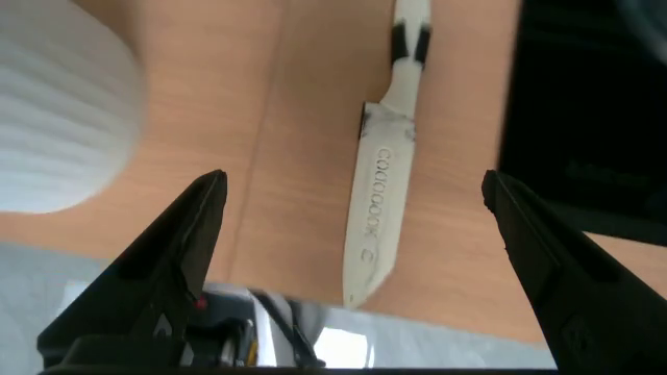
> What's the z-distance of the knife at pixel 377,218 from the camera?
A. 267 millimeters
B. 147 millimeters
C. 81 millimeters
A
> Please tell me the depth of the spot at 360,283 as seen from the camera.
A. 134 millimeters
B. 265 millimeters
B
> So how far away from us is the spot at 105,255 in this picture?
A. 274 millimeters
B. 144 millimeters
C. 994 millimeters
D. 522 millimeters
A
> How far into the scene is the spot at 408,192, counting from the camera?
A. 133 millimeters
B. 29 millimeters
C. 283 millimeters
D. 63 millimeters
C
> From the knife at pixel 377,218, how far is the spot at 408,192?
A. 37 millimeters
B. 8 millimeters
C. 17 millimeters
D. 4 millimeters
A
